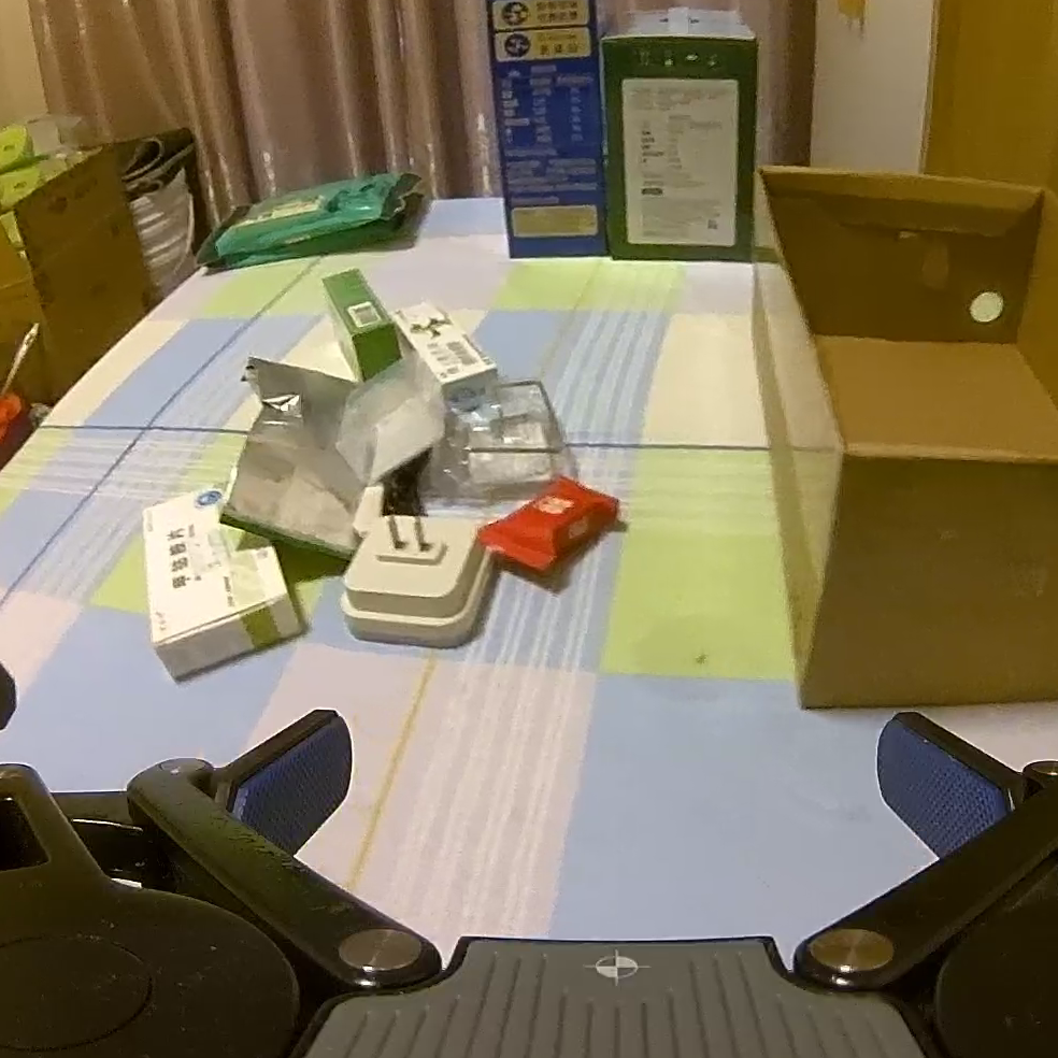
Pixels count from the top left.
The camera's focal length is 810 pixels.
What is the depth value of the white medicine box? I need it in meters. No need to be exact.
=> 0.36 metres
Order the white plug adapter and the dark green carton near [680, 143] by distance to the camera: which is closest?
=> the white plug adapter
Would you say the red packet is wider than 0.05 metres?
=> no
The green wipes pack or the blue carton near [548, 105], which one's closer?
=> the blue carton
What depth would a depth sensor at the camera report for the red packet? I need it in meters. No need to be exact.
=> 0.39 metres
